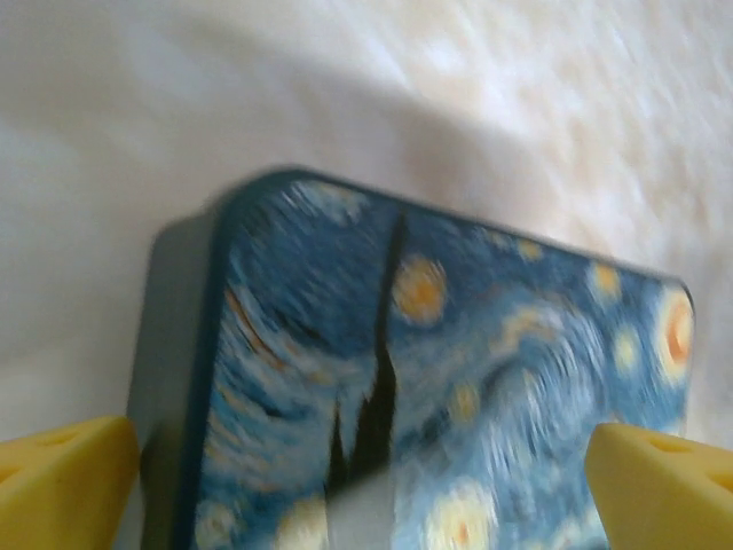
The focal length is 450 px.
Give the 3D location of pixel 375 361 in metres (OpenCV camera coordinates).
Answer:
(0.003, 0.016, 0.085)

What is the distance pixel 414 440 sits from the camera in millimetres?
90

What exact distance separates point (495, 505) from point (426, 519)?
21 mm

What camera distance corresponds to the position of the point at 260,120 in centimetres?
14.7

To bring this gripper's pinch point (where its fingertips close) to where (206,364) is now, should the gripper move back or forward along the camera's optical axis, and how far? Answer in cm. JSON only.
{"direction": "back", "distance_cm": 2.4}

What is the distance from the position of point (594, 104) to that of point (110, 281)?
10.45 inches

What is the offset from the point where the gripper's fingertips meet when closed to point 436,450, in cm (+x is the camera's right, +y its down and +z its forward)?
(1.6, 0.2, 0.0)

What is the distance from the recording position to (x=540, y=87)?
229 millimetres

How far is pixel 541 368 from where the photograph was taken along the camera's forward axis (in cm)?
11.2

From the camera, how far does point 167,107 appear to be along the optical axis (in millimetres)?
131

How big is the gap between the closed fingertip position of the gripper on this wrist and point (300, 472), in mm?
20

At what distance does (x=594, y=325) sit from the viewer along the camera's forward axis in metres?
0.125

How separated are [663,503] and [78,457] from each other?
9.8cm

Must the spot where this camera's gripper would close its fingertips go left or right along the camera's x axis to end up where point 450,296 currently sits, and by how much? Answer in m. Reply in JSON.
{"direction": "right", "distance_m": 0.018}

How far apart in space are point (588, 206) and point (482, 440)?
7.97 inches

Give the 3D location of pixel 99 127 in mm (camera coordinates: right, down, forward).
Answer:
(-71, -41, 121)

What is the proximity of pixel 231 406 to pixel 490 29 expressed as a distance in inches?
8.20

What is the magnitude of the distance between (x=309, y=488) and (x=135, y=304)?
0.080 meters

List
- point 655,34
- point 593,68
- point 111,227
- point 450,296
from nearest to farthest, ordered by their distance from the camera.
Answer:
1. point 450,296
2. point 111,227
3. point 593,68
4. point 655,34

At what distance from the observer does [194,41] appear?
0.441 feet

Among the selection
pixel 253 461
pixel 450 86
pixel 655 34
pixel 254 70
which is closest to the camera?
pixel 253 461

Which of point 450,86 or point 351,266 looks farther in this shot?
point 450,86

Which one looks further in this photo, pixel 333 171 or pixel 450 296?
pixel 333 171

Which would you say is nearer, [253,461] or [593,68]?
[253,461]

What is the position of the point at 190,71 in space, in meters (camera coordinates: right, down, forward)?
(-0.051, -0.062, 0.134)

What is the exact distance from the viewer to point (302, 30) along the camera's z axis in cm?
15.4

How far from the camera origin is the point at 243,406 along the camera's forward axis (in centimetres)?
7.3
